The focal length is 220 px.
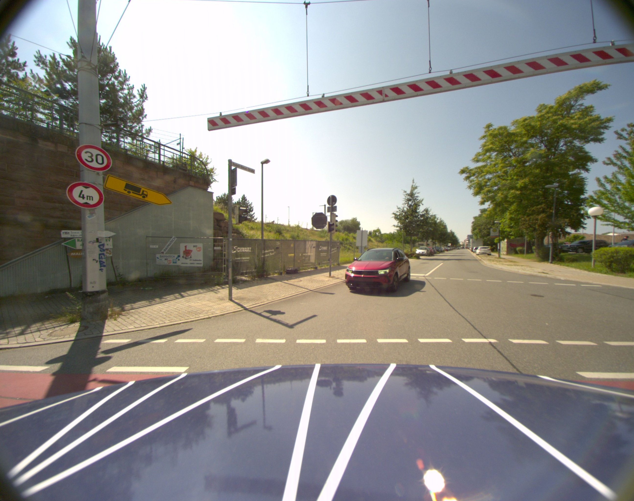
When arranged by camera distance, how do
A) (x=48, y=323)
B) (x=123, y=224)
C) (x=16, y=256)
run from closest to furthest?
1. (x=48, y=323)
2. (x=16, y=256)
3. (x=123, y=224)

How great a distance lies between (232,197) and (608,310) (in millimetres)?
10858

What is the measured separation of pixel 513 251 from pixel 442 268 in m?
29.3

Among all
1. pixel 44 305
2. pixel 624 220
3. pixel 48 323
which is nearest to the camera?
pixel 48 323

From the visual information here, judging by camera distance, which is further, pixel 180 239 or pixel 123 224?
pixel 180 239

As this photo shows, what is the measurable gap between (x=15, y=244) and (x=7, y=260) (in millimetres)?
543

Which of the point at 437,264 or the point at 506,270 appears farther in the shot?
the point at 437,264

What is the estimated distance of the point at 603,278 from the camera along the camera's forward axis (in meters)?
10.2

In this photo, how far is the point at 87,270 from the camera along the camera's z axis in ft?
27.9

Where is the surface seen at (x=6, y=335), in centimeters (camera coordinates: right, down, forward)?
(-649, 172, 463)

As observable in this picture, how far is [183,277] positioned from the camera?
37.2 feet

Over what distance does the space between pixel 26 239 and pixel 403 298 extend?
1270cm

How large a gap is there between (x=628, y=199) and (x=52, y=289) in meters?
27.1

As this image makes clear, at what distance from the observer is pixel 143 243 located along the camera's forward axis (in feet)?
33.2

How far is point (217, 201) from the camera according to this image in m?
45.4

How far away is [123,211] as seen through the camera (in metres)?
9.63

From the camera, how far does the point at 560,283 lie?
9.78m

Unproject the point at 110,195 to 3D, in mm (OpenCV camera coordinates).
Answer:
(-5043, -1391, 5411)

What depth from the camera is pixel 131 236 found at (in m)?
9.73

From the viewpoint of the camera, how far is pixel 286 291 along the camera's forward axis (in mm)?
8824

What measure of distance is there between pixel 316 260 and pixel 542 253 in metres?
19.7

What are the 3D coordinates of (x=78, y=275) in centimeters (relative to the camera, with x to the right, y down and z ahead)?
(-893, 85, 829)

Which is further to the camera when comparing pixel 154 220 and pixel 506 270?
pixel 506 270
